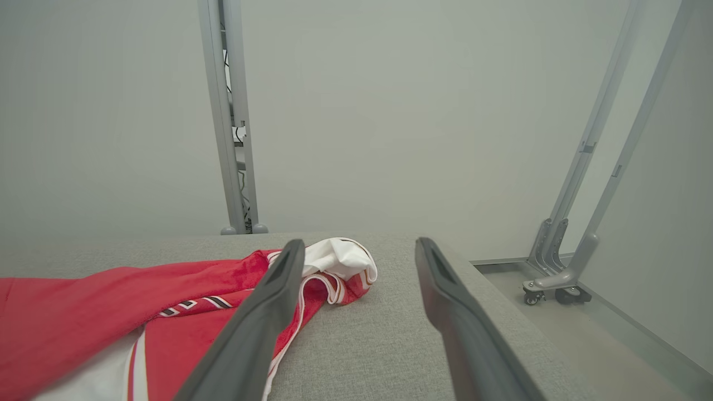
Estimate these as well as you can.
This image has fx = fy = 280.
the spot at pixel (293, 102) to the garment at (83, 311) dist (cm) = 53.8
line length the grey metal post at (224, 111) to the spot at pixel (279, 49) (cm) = 18.3
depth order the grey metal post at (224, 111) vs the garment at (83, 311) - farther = grey metal post
